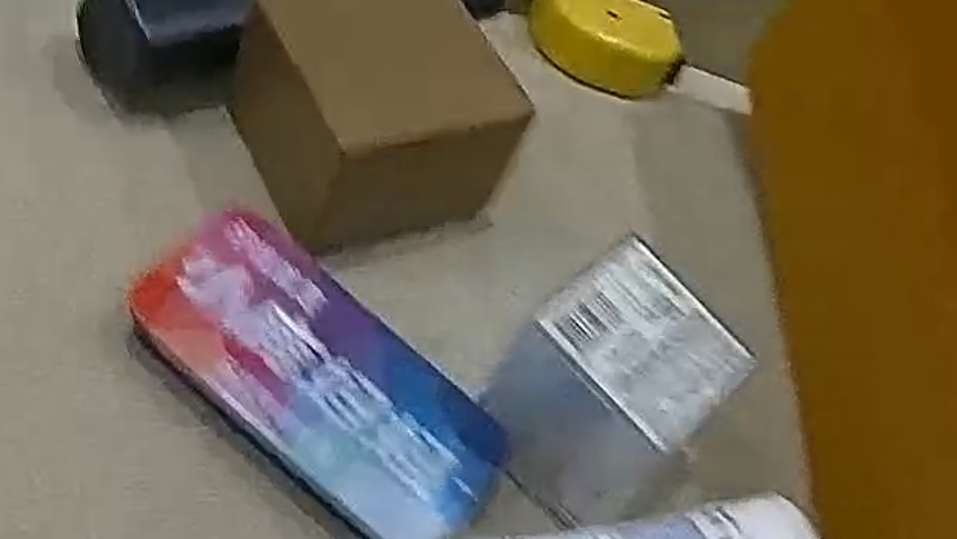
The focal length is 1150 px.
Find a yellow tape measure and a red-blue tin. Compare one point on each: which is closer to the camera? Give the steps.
Yellow tape measure: pixel (605, 33), depth ≈ 37.2 cm
Red-blue tin: pixel (313, 379), depth ≈ 25.5 cm
Depths: 25.5 < 37.2
Closer: red-blue tin
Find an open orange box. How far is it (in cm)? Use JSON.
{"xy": [937, 224], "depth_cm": 28.8}
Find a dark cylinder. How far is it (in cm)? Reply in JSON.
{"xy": [174, 20], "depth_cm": 28.0}
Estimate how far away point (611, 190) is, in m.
0.352
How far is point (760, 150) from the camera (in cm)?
37.9
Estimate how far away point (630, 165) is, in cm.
36.2
